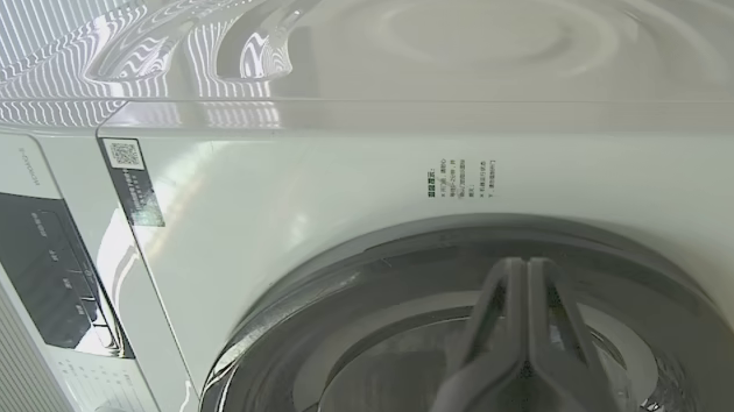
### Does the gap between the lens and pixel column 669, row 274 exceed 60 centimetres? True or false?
false

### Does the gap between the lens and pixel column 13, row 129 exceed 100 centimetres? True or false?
false

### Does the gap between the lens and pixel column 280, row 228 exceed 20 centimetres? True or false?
true

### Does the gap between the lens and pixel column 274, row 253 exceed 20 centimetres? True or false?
true

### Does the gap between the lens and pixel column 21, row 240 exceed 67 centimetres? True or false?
false

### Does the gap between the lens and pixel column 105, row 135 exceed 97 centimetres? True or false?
false

